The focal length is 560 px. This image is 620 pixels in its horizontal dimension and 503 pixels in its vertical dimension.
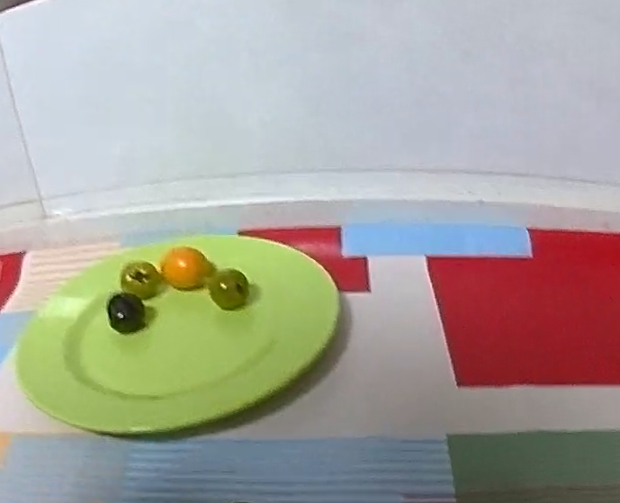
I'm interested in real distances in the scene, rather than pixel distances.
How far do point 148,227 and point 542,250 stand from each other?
0.333 m

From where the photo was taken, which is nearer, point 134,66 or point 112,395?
point 112,395

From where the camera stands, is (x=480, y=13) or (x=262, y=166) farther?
(x=262, y=166)

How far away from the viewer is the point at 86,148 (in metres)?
0.458

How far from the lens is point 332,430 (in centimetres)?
28.4

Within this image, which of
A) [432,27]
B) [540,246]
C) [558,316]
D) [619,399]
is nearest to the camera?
[619,399]

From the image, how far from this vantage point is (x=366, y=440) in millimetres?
275

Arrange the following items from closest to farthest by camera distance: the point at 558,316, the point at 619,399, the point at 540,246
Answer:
the point at 619,399
the point at 558,316
the point at 540,246

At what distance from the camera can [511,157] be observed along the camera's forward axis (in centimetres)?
44.4

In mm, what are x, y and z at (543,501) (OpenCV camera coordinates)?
(116, 114, 232)

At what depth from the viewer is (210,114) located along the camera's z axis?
443mm

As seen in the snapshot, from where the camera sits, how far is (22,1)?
430 mm

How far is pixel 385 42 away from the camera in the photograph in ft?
1.340

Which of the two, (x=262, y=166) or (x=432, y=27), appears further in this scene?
(x=262, y=166)

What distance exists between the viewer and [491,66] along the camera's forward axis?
41.0 centimetres

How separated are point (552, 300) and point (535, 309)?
0.021 meters

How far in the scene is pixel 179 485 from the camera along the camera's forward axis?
0.253 m

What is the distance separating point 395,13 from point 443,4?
0.037 metres

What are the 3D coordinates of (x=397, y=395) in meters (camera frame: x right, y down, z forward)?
(0.050, 0.080, 0.305)

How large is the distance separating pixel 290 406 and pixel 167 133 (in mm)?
263

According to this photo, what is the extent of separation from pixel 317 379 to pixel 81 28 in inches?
13.24

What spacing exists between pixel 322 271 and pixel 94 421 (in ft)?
0.616

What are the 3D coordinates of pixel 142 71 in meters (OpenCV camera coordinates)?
(-0.131, -0.153, 0.425)
